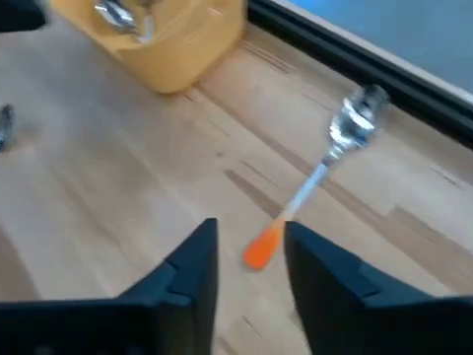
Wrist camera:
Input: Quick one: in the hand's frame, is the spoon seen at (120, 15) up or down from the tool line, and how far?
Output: 10.1 centimeters up.
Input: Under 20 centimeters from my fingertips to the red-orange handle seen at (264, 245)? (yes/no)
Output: Yes.
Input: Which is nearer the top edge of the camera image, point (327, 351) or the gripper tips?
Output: The gripper tips.
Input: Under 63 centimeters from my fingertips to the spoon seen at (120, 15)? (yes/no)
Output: Yes.
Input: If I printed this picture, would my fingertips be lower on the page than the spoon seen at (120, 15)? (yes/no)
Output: Yes.
